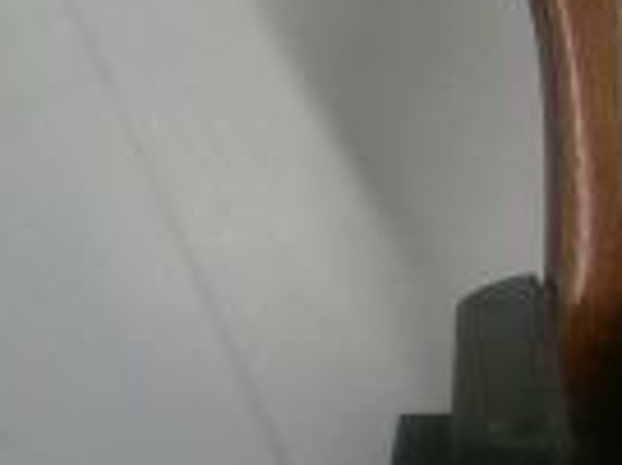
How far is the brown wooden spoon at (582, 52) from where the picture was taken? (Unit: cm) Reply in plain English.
In this image, the depth of the brown wooden spoon at (582, 52) is roughly 10.0 cm.
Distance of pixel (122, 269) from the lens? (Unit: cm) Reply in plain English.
The camera sees pixel (122, 269) at a depth of 17.4 cm.
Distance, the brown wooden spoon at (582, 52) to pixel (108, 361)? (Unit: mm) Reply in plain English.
The distance separating the brown wooden spoon at (582, 52) and pixel (108, 361) is roughly 100 mm.
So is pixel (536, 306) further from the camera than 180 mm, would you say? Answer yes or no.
no
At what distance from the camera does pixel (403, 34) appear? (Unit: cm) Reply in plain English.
From where the picture was taken, pixel (403, 34) is about 18.1 cm away.
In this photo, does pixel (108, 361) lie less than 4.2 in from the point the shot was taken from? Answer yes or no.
no
